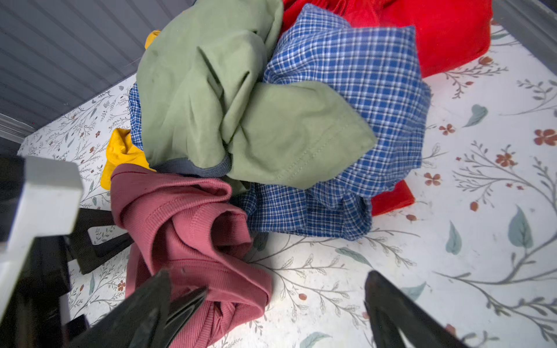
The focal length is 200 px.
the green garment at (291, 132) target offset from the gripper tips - 18 mm right, 44 mm up and 82 mm forward
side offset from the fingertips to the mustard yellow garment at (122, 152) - 268 mm left
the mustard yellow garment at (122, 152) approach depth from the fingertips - 279 mm
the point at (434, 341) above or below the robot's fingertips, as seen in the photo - below
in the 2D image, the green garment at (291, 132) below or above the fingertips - above
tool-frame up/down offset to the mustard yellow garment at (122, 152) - 50 mm down
